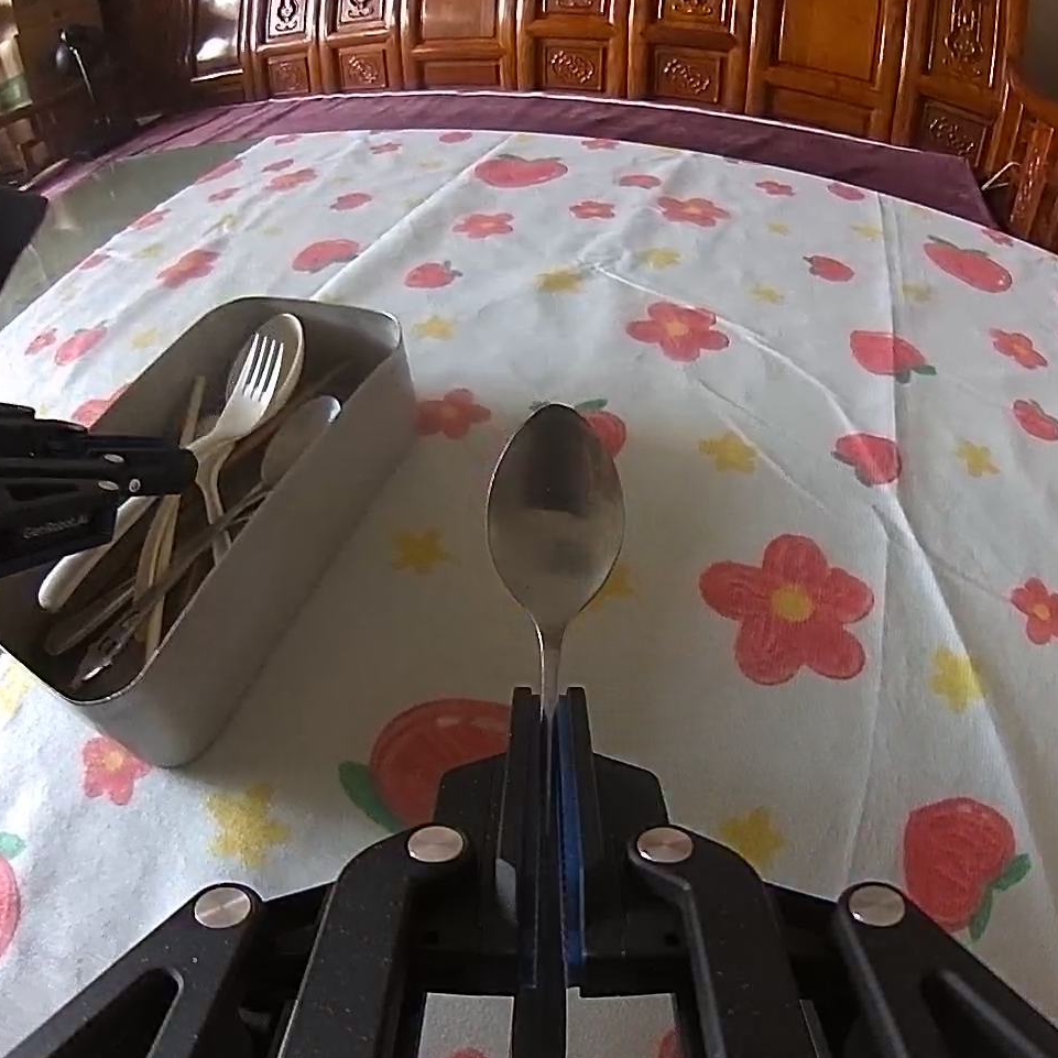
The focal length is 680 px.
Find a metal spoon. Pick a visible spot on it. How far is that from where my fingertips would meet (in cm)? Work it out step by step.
Where the fingertips would meet: at (552, 731), depth ≈ 12.9 cm
Metal spoon: at (554, 508), depth ≈ 14.0 cm
Forward = object depth - fingertip depth = 14.0 - 12.9 = 1.1 cm
Right of the fingertips ≈ 0.1 cm
Down from the fingertips ≈ -4.4 cm
Distance = √(forward² + right² + down²) = √(1.1² + 0.1² + (-4.4)²) = 4.5 cm
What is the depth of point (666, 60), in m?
0.982
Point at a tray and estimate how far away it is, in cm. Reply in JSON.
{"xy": [285, 551], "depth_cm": 23.4}
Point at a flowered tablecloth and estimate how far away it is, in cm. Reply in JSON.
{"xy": [881, 484], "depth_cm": 28.5}
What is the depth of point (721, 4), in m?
0.878
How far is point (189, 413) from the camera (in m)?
0.298
